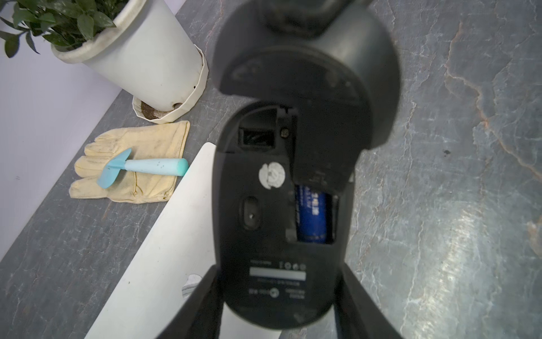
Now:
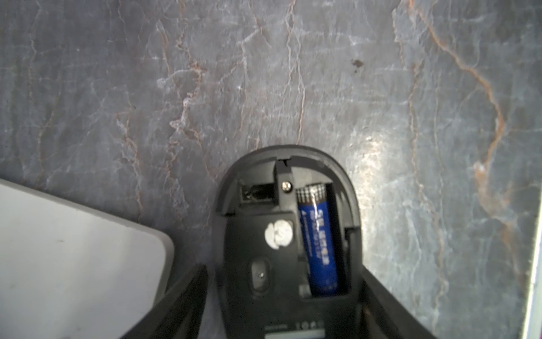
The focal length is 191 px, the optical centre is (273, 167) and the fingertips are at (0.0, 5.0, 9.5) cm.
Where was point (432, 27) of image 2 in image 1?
[500, 139]
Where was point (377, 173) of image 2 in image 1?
[453, 212]
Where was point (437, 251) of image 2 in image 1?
[494, 267]
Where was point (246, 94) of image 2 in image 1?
[378, 157]
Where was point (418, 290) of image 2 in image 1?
[477, 286]
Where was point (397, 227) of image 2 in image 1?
[465, 244]
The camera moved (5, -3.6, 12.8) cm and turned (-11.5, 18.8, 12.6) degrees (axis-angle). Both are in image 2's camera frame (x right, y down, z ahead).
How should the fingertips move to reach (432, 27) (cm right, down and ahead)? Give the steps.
Match in image 1: (500, 139)
Lens distortion: small, but non-square pixels can throw off triangulation
Depth by eye ≈ 10.7 cm
Right of the camera ≈ 8.9 cm
Down from the camera ≈ -7.3 cm
Offset = (right, down, depth) - fingertips = (8.9, -7.3, 10.7) - (0.0, 5.0, 9.5) = (8.9, -12.3, 1.2) cm
Between the fingers? no
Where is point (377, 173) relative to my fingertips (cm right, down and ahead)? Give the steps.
Match in image 1: (453, 212)
Lens distortion: small, but non-square pixels can throw off triangulation
Depth by eye ≈ 10.2 cm
Right of the camera = (x - centre x) × depth / focal length = (377 - 273) × 10.2 / 191 = 5.6 cm
Down from the camera = (y - centre y) × depth / focal length = (173 - 167) × 10.2 / 191 = 0.3 cm
Offset = (right, down, depth) - fingertips = (5.6, 0.3, 10.2) - (0.0, 5.0, 9.5) = (5.6, -4.7, 0.7) cm
Between the fingers? no
